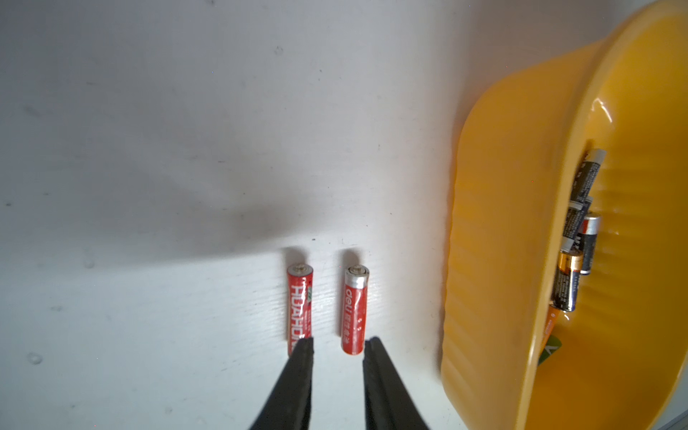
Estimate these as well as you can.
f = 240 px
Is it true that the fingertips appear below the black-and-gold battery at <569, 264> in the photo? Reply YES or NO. YES
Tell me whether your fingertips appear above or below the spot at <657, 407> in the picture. above
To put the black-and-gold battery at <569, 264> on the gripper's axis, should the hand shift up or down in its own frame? down
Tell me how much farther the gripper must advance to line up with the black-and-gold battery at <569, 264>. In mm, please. around 86 mm
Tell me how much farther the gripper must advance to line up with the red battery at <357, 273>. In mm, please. around 39 mm
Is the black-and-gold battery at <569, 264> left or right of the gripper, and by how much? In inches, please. right: 7.0 in
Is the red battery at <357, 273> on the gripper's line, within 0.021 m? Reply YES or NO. YES
